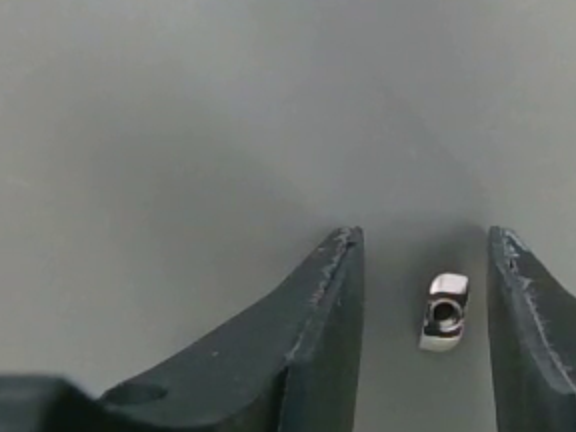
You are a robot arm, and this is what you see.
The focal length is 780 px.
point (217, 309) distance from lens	15 centimeters
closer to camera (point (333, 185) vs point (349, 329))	point (349, 329)
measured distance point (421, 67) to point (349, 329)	6 centimeters
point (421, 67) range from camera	15 centimeters
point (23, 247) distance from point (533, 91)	10 centimeters
